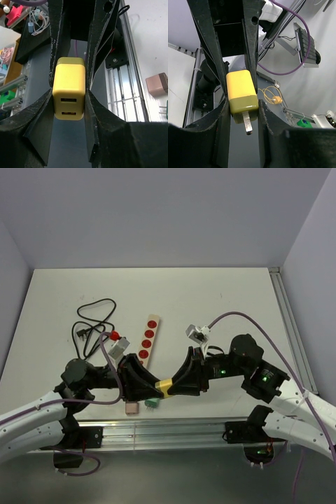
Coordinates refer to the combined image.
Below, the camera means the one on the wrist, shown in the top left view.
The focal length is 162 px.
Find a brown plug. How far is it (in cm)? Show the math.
Location: (159, 85)
Edges: (157, 74), (165, 94)
Size in the image = sqrt((165 - 157)^2 + (94 - 74)^2) = 22 px
Physical size ≈ 4.9 cm
Depth = focal length * physical size / size in the image = 162 * 4.9 / 22 = 36.1 cm
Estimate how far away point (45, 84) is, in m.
0.64
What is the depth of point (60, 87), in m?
0.12
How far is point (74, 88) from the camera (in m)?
0.12
